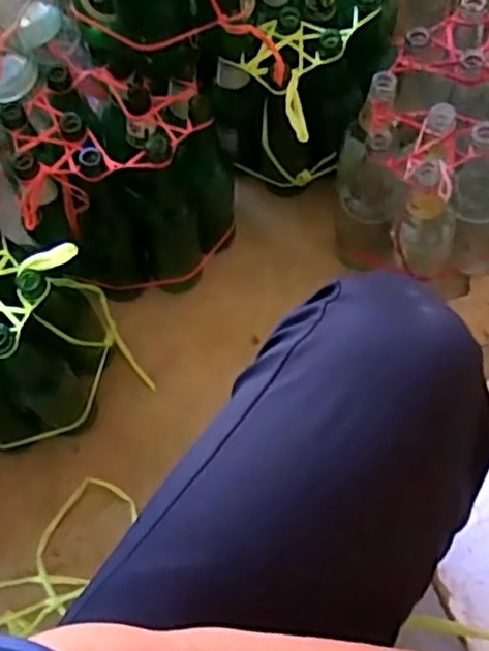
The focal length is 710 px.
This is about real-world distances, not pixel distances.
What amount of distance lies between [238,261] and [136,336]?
0.165 metres

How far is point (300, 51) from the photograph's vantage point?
30.42 inches

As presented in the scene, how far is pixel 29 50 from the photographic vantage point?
724 mm

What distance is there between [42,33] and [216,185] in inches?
9.94

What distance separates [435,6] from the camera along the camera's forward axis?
91.8 cm

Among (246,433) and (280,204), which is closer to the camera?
(246,433)

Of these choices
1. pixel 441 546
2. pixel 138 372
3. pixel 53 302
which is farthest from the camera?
pixel 138 372

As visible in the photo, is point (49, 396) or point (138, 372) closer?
point (49, 396)

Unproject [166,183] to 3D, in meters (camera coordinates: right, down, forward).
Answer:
(-0.083, -0.153, 0.757)

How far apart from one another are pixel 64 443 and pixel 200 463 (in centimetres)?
50.0

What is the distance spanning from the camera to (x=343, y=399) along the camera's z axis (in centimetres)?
37.7

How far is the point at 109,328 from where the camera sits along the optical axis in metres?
0.847

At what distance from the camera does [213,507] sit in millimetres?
383

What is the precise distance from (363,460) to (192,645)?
125 mm

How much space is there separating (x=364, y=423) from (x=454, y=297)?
0.604 m

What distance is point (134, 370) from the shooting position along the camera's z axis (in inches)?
34.22

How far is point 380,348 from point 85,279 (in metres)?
0.552

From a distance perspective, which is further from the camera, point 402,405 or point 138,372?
point 138,372

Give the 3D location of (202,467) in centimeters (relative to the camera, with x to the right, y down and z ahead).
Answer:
(-2.4, 7.9, 39.9)

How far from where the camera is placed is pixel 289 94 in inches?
28.95

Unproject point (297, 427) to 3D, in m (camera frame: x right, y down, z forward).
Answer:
(0.028, 0.054, 0.382)

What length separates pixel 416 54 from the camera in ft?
2.474

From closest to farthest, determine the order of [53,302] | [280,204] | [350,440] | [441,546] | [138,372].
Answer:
[350,440] < [441,546] < [53,302] < [138,372] < [280,204]
